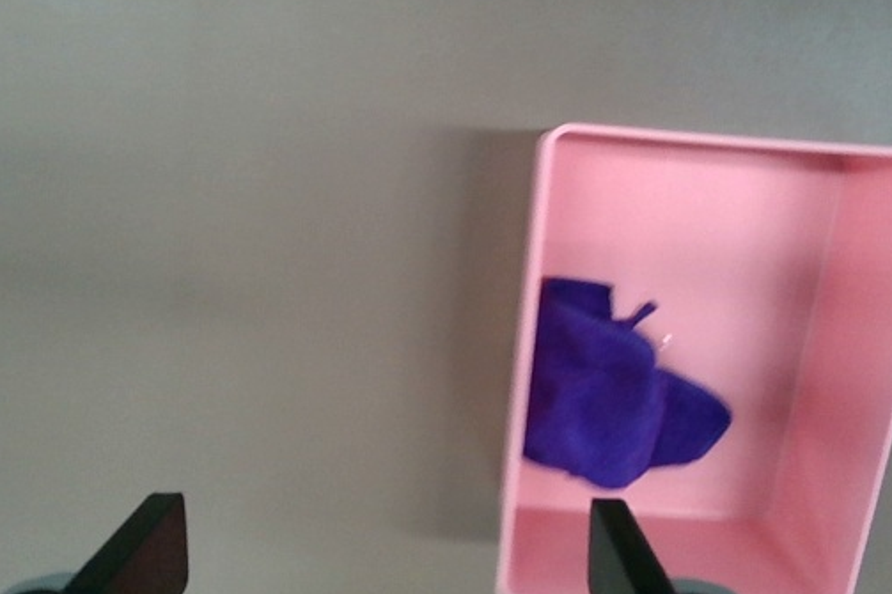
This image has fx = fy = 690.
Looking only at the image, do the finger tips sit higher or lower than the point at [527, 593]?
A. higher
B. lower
A
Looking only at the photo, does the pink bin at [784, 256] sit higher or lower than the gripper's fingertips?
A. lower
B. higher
B
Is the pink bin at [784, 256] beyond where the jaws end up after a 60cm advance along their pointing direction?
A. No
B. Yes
A
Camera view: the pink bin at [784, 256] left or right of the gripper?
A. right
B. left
A
